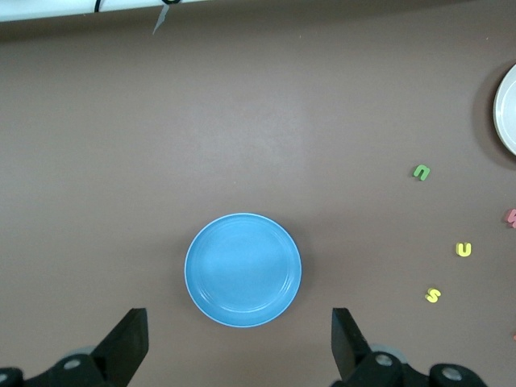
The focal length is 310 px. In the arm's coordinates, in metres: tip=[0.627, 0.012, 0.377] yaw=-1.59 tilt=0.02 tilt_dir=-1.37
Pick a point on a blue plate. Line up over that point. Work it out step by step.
Blue plate: pixel (243, 264)
Spot straight below the gripper: (250, 216)
Gap right in the picture ~ -0.014 m
Gap up in the picture ~ -0.085 m
Picture right, in the arm's axes = (cos(yaw), sin(yaw)) = (cos(-1.59), sin(-1.59)) = (-0.019, -1.000)
Picture up, in the arm's axes = (-sin(yaw), cos(yaw)) = (1.000, -0.019)
Move = gap right * picture right + gap up * picture up = -0.014 * (-0.019, -1.000) + (-0.085) * (1.000, -0.019) = (-0.085, 0.016) m
Target = tip + move = (0.627, 0.012) + (-0.085, 0.016) = (0.542, 0.028) m
Length of the move = sqrt((-0.085)**2 + 0.016**2) = 0.086 m
Already lined up (within 0.02 m)? 0.086 >= 0.02, so no
